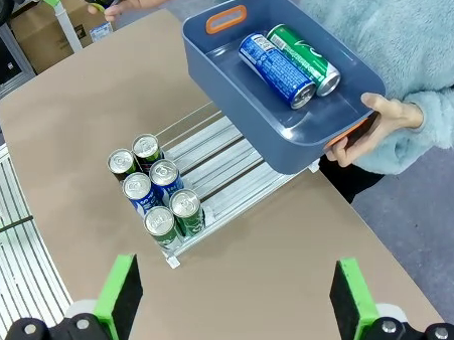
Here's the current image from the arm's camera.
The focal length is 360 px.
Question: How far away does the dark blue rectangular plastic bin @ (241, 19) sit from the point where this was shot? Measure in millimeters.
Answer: 581 mm

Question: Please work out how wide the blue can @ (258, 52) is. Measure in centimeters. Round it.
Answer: 5 cm

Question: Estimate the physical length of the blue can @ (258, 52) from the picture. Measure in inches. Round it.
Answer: 6 in

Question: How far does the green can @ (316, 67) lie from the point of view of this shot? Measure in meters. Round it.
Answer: 0.52 m

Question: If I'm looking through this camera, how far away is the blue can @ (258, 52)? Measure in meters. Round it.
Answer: 0.54 m

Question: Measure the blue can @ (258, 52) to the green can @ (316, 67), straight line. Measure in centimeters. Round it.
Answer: 9 cm

